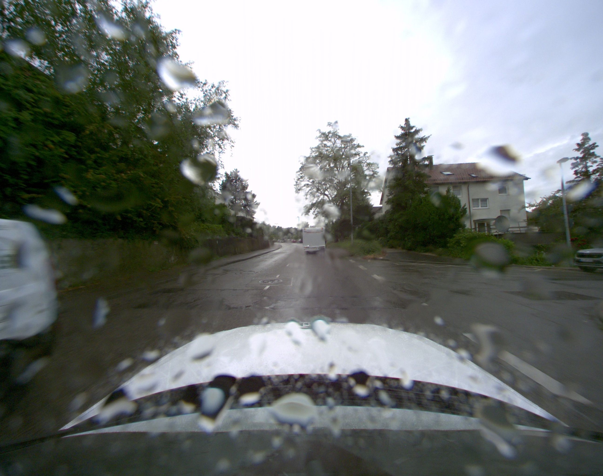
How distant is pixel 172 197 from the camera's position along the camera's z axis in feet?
33.2

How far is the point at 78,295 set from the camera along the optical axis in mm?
2569

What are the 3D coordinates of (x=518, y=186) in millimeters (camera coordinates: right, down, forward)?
(24983, -5785, 26455)

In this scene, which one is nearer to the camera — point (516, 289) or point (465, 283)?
point (516, 289)

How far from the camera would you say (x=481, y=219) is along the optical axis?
25968 mm

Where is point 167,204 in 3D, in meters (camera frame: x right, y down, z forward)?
(-6.81, -1.55, 11.08)

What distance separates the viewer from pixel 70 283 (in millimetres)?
2527

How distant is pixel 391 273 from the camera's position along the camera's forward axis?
31.7 feet

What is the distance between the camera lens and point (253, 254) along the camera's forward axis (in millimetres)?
23490

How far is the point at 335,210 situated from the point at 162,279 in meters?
24.9

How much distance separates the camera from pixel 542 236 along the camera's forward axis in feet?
47.0

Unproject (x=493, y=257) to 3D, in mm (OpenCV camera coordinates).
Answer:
(11341, 1220, 13625)

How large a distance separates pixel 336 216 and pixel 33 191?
26722 mm

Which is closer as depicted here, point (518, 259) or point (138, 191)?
point (138, 191)

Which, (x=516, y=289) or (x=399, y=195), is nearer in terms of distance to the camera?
(x=516, y=289)

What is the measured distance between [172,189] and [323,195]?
28894 mm

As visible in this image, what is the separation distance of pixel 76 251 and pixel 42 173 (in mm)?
7167

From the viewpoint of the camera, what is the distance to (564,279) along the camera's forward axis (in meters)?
8.14

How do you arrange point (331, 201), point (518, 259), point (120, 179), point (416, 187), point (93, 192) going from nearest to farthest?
point (93, 192) < point (120, 179) < point (518, 259) < point (416, 187) < point (331, 201)

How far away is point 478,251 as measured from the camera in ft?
47.1

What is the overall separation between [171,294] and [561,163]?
20.5m

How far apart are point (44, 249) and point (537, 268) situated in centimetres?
1670

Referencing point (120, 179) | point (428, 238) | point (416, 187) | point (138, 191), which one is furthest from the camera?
point (416, 187)
